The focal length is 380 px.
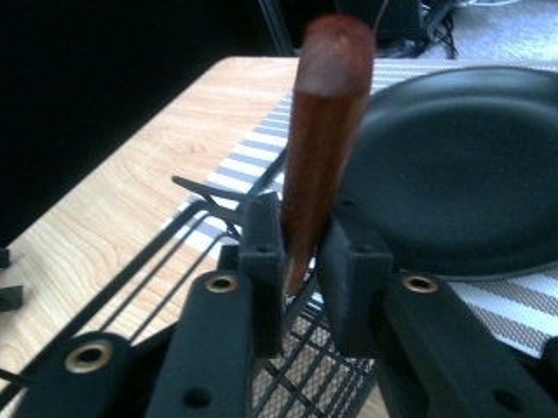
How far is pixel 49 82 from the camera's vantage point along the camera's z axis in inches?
38.28

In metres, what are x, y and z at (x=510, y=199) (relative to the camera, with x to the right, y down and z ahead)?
(0.149, -0.006, 0.251)

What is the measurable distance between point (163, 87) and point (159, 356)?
1.285 m

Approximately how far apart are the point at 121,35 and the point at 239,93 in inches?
30.71

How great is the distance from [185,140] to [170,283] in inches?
8.62

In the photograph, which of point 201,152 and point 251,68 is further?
point 251,68

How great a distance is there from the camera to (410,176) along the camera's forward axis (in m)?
0.294

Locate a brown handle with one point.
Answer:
(323, 131)

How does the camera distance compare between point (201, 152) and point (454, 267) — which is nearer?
point (454, 267)

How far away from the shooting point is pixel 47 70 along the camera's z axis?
962 millimetres

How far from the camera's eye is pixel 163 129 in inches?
20.27

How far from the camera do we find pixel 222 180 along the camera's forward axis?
39.0 cm

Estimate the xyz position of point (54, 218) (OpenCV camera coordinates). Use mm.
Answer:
(-279, 12, 456)

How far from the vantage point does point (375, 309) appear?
0.076 m

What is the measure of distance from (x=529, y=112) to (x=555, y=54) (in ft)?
3.925

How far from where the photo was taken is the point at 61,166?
1055 millimetres

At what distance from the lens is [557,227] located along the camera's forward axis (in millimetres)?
221

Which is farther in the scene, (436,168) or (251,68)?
(251,68)
